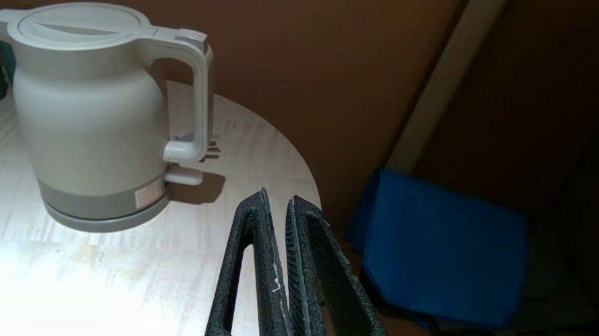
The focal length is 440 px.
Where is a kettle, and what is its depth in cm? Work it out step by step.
Position in the image: (98, 116)
Edge pixels: (24, 131), (212, 76)
Size in pixels = sqrt((212 - 24)**2 + (131 - 76)**2) = 196 px
Actual size ~ 16.6 cm
Depth = focal length * actual size / size in pixels = 440 * 16.6 / 196 = 37.3 cm
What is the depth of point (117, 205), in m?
0.408
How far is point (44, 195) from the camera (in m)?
0.414
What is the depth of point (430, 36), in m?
0.650
